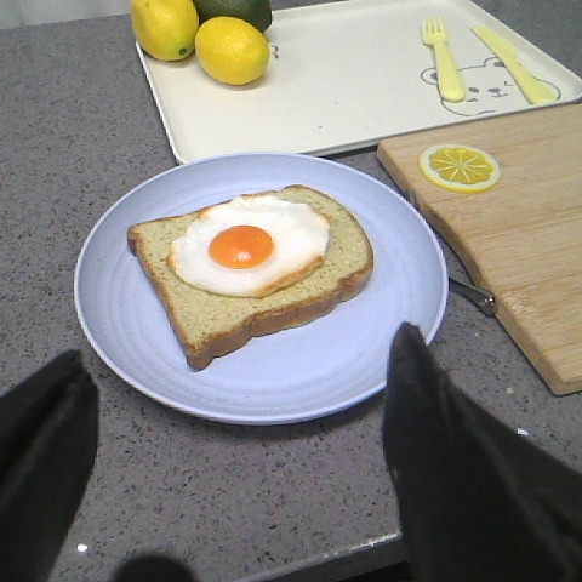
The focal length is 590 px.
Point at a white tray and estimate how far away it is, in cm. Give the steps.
Position in the image: (344, 85)
Endpoints: (160, 112), (521, 36)
Size in pixels = sqrt((521 - 160)^2 + (112 - 36)^2) = 369 px
Real size: about 37.9 cm
Depth = focal length * real size / size in pixels = 590 * 37.9 / 369 = 60.6 cm
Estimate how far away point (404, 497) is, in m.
0.104
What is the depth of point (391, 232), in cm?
40.4
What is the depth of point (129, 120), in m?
0.541
